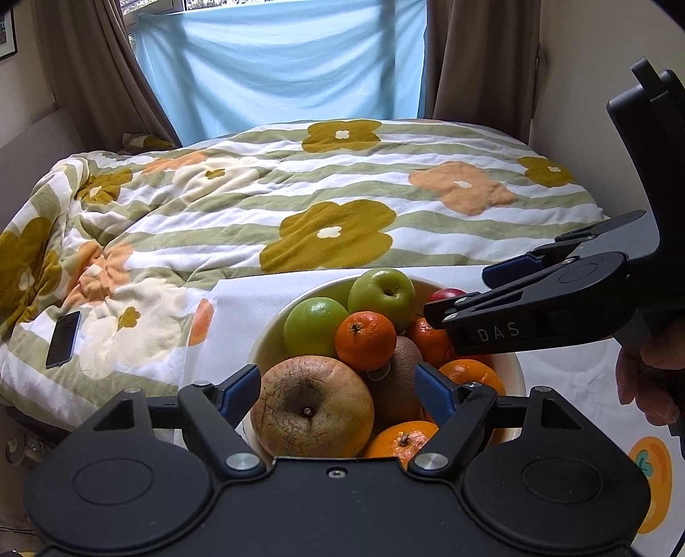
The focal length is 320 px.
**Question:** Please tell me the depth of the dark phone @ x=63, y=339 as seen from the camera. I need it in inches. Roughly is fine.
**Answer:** The depth is 19 inches.

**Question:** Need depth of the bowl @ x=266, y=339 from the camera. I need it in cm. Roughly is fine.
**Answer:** Its depth is about 23 centimetres.

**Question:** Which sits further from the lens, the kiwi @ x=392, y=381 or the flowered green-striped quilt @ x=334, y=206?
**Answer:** It's the flowered green-striped quilt.

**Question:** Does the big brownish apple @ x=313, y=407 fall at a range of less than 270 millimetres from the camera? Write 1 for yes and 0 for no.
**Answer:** 1

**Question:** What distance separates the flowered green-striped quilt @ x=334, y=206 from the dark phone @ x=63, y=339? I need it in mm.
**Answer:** Around 675 millimetres, point to point.

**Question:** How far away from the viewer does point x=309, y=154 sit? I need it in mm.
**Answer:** I'd say 919 millimetres.

